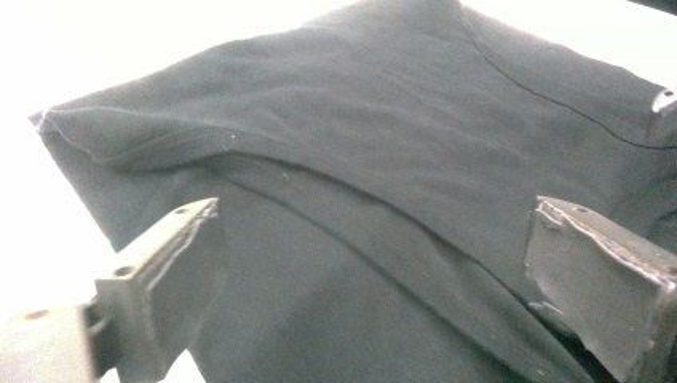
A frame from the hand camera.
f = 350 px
pixel of the cloth: (384, 198)
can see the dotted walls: No.
pixel (399, 149) or pixel (521, 315) in front: Pixel (521, 315).
depth to pixel (323, 310): 15 centimeters.
